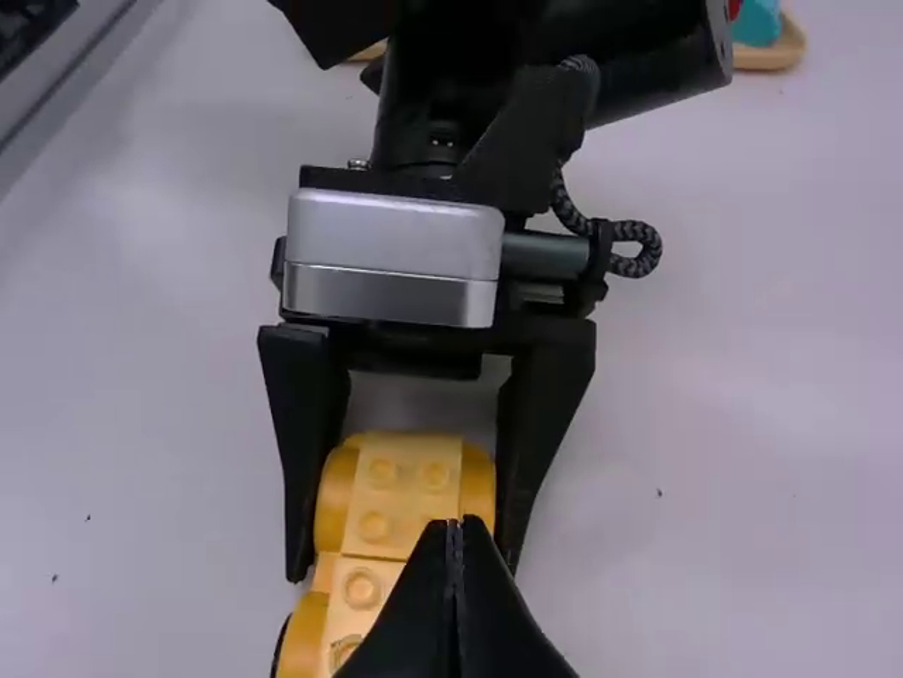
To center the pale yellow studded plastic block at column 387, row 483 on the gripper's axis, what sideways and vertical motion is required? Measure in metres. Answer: left 0.021 m; down 0.036 m
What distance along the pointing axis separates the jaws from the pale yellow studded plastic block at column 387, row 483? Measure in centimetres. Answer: 6.0 cm
